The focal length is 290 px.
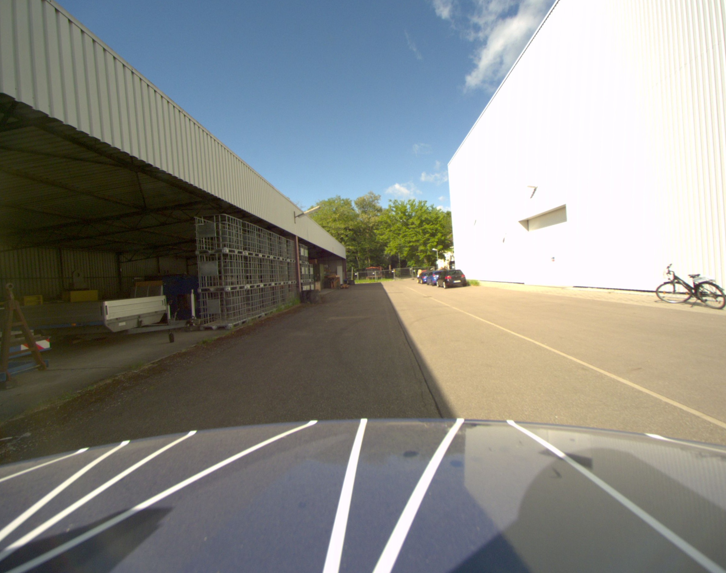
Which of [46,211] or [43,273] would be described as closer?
[46,211]

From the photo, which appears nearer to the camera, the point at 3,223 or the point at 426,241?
the point at 3,223

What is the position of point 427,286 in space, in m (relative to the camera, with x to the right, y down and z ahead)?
(6.41, 0.02, 28.28)

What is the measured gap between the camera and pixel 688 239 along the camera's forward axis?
29.1 ft

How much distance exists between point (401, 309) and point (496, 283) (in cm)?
1454

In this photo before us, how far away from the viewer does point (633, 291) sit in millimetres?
11055

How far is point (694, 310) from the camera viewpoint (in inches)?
308

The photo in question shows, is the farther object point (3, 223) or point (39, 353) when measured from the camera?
point (3, 223)

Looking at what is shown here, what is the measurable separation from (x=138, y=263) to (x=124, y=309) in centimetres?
2006

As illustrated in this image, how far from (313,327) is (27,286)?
17517 mm

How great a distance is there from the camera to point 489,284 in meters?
23.9

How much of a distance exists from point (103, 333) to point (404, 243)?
47.4 metres

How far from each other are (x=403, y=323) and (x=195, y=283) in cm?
683

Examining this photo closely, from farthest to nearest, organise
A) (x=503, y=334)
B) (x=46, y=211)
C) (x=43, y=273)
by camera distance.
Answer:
(x=43, y=273) → (x=46, y=211) → (x=503, y=334)

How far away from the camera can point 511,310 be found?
10.9m

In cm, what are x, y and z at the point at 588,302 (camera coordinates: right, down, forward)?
(843, 59, 1058)

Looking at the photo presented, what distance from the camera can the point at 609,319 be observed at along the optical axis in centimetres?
786

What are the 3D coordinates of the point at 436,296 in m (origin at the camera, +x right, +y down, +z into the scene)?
(4.76, 0.64, 18.29)

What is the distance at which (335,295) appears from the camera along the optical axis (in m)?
22.5

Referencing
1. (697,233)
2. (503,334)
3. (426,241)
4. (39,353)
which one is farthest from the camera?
(426,241)

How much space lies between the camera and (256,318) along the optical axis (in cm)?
1069

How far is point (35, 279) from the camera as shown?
15823mm

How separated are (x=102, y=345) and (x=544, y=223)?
2148cm
